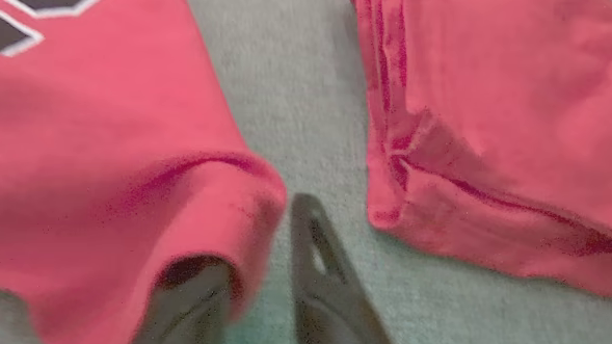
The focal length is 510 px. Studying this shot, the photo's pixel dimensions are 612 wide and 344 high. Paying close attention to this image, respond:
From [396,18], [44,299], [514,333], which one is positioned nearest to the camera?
[44,299]

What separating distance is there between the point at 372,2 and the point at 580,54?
0.338 feet

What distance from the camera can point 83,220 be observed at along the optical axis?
0.439 feet

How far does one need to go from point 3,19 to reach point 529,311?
8.22 inches

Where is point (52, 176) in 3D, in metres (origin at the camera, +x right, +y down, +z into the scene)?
(-0.067, 0.001, 0.130)

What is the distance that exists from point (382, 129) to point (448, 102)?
0.027 metres

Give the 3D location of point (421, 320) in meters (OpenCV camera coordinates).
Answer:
(0.036, 0.047, 0.166)

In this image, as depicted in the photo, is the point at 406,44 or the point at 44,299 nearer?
the point at 44,299

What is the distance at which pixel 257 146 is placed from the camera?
0.624 ft

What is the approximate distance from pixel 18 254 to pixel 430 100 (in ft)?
0.451

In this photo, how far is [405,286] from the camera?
0.171 meters

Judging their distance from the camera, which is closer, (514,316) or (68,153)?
(68,153)

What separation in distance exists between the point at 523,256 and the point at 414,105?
6.2 cm

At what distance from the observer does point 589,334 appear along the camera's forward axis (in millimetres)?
178

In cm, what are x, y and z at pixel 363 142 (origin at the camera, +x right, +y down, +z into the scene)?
(2.2, -1.1, 20.5)

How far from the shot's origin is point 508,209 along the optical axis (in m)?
0.174

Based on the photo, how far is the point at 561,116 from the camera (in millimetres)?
200

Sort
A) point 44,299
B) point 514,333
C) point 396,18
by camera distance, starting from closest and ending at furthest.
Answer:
point 44,299 → point 514,333 → point 396,18

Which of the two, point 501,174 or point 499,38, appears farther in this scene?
point 499,38

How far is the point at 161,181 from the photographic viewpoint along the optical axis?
13.2cm

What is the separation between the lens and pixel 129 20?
0.186 m

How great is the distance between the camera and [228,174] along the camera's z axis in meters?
0.122

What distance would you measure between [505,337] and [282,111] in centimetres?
11.1
